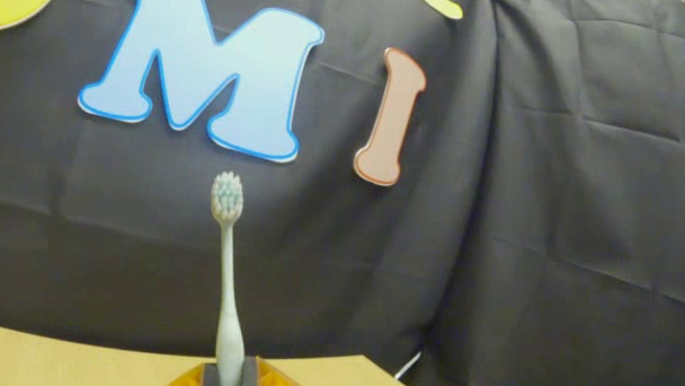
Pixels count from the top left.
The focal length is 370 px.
Q1. Report the depth value at the spot at (231, 54). A rough figure will do.
A1. 0.61m

Q2. Work out whether the spot at (72, 15) or the spot at (330, 91) is the more distant one.
A2. the spot at (330, 91)

Q3. How far do you reckon the spot at (79, 230) is from the spot at (330, 91)? A rough figure will do.
A3. 0.60m

Q4. Which sits in front relative to the camera, the spot at (106, 107) or the spot at (301, 142)?
A4. the spot at (106, 107)

Q5. How far does the spot at (297, 305) lie from the point of view of this shot? A rough figure will do.
A5. 0.78m

Q6. i need the depth for the spot at (79, 230)
A rough figure will do.
A6. 0.47m

Q7. How distant is the spot at (297, 305) from the spot at (301, 142)? A rough figure will do.
A7. 0.41m

